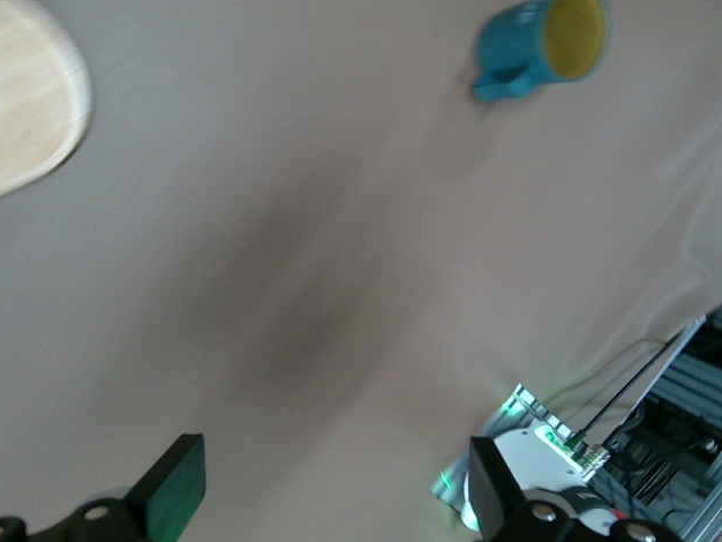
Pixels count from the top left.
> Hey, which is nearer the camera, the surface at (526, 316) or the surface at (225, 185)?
surface at (225, 185)
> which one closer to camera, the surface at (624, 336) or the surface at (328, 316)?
surface at (328, 316)
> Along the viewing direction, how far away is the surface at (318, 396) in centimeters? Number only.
49.7
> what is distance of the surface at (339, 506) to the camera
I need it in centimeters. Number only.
54.9
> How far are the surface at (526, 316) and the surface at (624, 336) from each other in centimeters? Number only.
21.0
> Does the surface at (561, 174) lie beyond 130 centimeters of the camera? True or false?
false
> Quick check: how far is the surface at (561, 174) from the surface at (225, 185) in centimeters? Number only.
39.8
